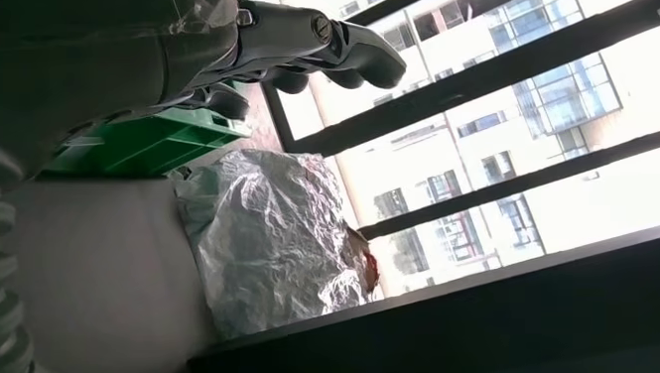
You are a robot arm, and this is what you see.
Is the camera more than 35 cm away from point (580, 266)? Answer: No
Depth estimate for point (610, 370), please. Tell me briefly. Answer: It's about 22.3 cm away.
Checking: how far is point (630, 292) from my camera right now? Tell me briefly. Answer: 22.2 cm.
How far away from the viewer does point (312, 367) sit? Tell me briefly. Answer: Maybe 27.3 cm.
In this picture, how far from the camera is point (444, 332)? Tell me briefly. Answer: That's 25.0 cm.
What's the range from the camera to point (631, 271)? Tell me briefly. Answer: I'd say 22.3 cm.
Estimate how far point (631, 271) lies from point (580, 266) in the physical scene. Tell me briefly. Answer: I'd say 2.2 cm.
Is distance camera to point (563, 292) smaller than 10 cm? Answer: No
